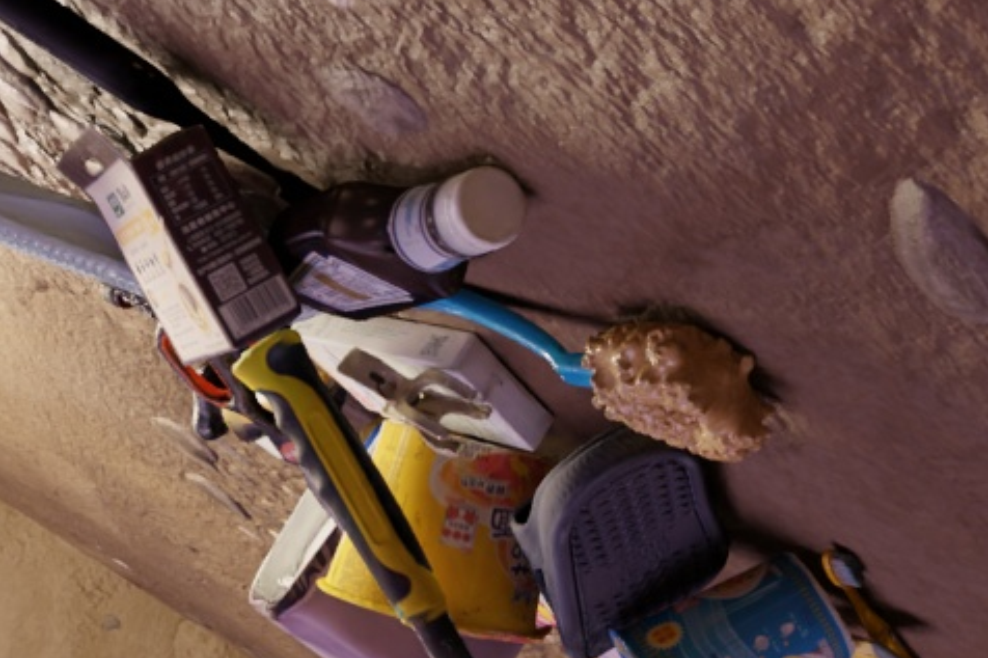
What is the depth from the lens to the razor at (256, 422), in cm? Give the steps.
Edges: (195, 398), (350, 400)
Physical size parallel to the image plane ≈ 10.7 cm
Size in pixels = √((350 − 195)² + (400 − 398)²) = 155 px
Focal length ≈ 1900 px
Distance = focal length × physical size / size in pixels = 1900 × 10.7 / 155 = 131.2 cm
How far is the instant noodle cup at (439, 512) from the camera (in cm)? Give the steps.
Edges: (318, 577), (543, 634)
Physical size parallel to the image plane ≈ 13.9 cm
Size in pixels = √((543 − 318)² + (634 − 577)²) = 232 px
Distance = focal length × physical size / size in pixels = 1900 × 13.9 / 232 = 113.8 cm
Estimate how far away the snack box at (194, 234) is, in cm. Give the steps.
Edges: (95, 131), (235, 353)
Physical size parallel to the image plane ≈ 13.1 cm
Size in pixels = √((235 − 95)² + (353 − 131)²) = 262 px
Distance = focal length × physical size / size in pixels = 1900 × 13.1 / 262 = 95.0 cm
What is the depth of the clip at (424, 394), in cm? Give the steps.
Edges: (345, 355), (491, 443)
Physical size parallel to the image plane ≈ 9.4 cm
Size in pixels = √((491 − 345)² + (443 − 355)²) = 170 px
Distance = focal length × physical size / size in pixels = 1900 × 9.4 / 170 = 105.1 cm
